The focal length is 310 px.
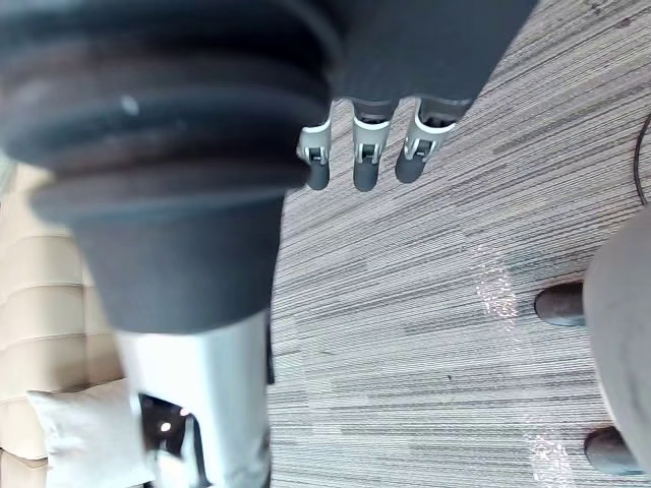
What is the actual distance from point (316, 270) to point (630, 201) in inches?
23.63

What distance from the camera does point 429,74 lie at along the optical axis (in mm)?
66

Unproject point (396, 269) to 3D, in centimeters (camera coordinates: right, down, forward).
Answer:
(17.3, 3.1, 67.0)

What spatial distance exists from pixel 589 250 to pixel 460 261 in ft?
0.62

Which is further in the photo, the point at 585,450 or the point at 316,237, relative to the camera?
the point at 316,237

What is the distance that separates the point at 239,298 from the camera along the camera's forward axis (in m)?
0.06

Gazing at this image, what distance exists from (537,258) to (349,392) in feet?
1.59

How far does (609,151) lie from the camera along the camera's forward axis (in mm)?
467

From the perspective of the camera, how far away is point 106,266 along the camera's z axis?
51mm

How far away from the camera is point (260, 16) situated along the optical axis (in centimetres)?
4.0

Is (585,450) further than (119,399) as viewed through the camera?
No

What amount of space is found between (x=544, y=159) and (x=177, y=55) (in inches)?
25.21

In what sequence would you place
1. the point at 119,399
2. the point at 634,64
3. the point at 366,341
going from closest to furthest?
the point at 634,64, the point at 366,341, the point at 119,399

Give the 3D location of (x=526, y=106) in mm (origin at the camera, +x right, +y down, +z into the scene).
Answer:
(364, -260, 530)

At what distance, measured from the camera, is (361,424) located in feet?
2.31

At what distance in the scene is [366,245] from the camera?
71.6 cm

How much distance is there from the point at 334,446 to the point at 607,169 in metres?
0.77

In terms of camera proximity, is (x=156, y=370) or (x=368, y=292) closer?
(x=156, y=370)

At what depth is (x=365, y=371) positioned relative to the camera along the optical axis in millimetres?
703

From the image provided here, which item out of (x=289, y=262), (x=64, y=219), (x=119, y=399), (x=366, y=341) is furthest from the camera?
(x=119, y=399)

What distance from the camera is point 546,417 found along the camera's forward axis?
0.50 meters

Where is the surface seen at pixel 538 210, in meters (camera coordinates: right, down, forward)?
(0.376, -0.076, 0.519)
